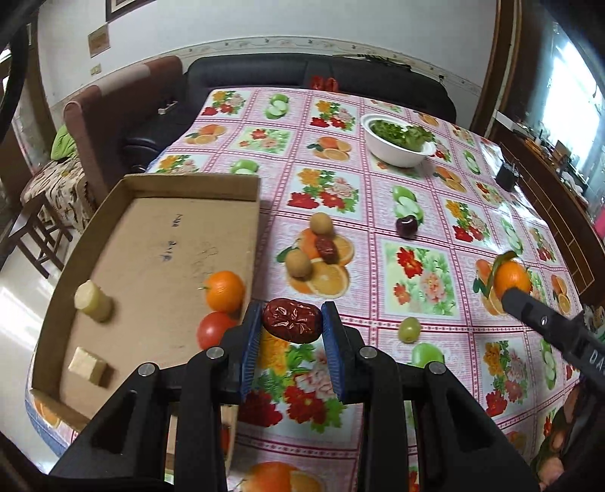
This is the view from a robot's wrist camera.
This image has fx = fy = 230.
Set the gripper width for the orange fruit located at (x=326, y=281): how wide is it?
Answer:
To fit around the orange fruit located at (x=326, y=281), the fingers should spread 1.5 inches.
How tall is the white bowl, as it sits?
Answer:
The white bowl rises 1.6 inches from the table.
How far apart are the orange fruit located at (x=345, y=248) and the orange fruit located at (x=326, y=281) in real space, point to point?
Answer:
The orange fruit located at (x=345, y=248) and the orange fruit located at (x=326, y=281) are 1.9 inches apart.
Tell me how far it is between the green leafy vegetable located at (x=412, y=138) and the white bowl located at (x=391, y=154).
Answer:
The green leafy vegetable located at (x=412, y=138) and the white bowl located at (x=391, y=154) are 2.5 inches apart.
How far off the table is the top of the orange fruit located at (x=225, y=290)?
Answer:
Measured up from the table, the highest point of the orange fruit located at (x=225, y=290) is at 1.4 inches.
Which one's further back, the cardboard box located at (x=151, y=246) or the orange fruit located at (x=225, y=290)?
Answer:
Of the cardboard box located at (x=151, y=246) and the orange fruit located at (x=225, y=290), the one sitting further away is the cardboard box.
